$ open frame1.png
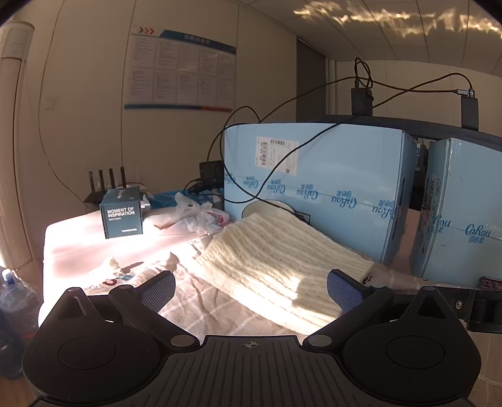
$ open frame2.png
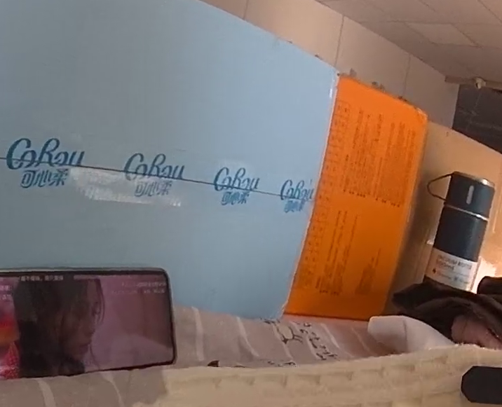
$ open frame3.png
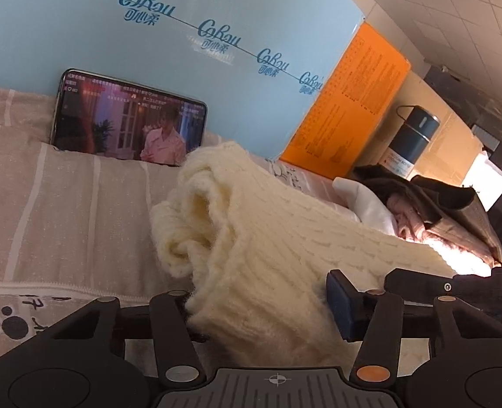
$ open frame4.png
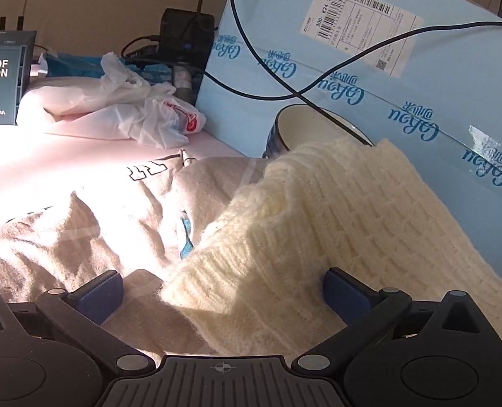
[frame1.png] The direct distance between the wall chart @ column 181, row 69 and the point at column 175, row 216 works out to 176.4 cm.
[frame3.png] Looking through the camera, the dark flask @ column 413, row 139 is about 55.3 cm away.
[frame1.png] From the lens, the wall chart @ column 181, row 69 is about 170.4 cm away.
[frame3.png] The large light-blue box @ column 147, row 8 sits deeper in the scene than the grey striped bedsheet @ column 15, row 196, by 6.9 cm.
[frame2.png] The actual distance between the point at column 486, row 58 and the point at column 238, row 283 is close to 530.8 cm.
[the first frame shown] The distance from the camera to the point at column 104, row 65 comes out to 123.2 cm.
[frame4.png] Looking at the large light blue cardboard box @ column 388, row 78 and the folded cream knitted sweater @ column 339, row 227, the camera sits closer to the folded cream knitted sweater.
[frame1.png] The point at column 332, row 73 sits 350.4 cm from the camera.
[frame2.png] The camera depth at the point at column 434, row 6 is 412.2 cm.
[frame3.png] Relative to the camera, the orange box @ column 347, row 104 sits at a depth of 53.9 cm.
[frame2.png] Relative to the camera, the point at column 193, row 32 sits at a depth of 37.1 cm.
